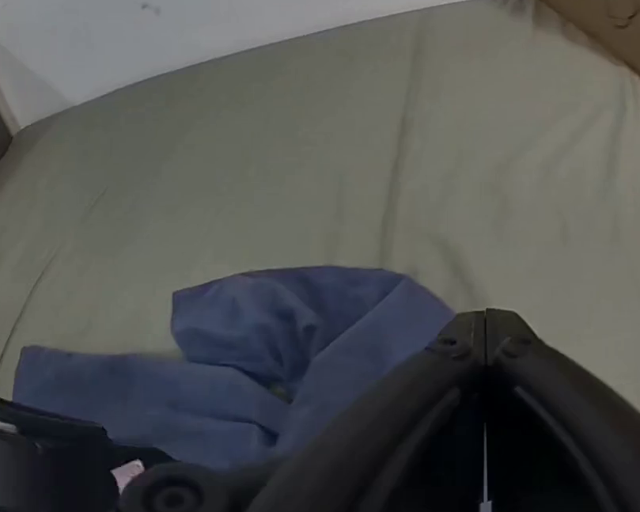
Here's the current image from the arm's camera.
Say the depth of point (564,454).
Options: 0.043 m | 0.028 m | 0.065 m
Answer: 0.065 m
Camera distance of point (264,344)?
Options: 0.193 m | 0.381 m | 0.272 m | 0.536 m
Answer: 0.381 m
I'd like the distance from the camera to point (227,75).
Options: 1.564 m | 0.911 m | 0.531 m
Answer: 0.911 m
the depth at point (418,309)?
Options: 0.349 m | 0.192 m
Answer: 0.349 m
